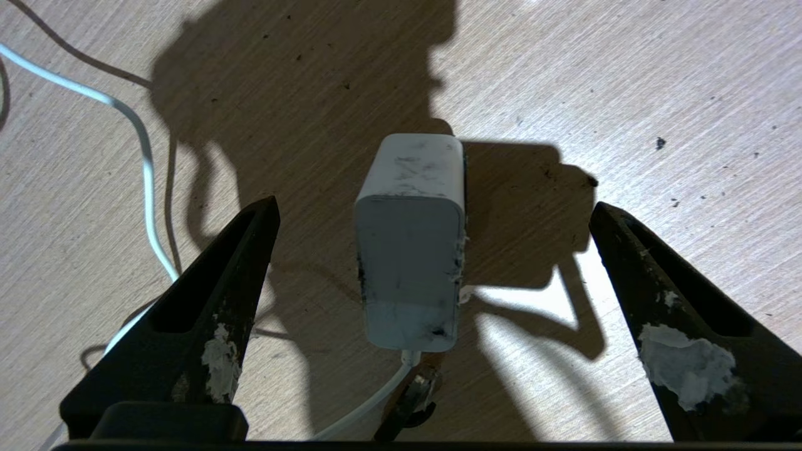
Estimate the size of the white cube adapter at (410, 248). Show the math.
Real span ≈ 6.4 cm
Endpoints: (410, 133), (410, 352)
Span in the image = 352 - 133 = 219 px
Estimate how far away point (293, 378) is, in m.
0.180
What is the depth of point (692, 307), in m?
0.081
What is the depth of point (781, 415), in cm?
6.2
